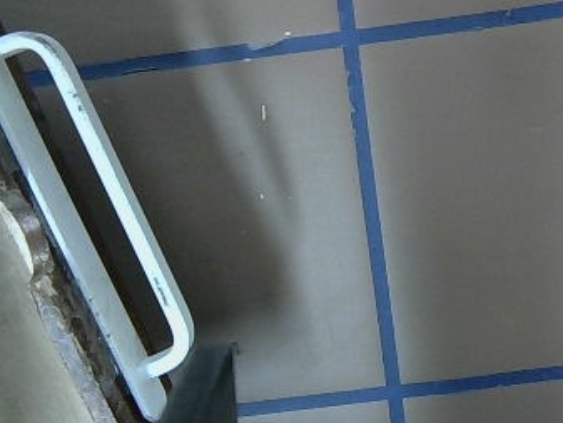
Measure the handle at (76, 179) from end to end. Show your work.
True size ≈ 16.5 cm
Edge pixels: (8, 35), (168, 370)
Size in pixels = sqrt((168 - 8)^2 + (370 - 35)^2) = 371 px
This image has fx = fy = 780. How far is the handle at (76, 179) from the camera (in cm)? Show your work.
Distance = focal length * true size / size in pixels = 780 * 16.5 / 371 = 34.7 cm
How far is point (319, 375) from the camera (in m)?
0.521
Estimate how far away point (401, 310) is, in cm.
51.2
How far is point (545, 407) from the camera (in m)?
0.523
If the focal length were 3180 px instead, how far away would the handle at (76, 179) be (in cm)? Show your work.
Distance = focal length * true size / size in pixels = 3180 * 16.5 / 371 = 141.4 cm
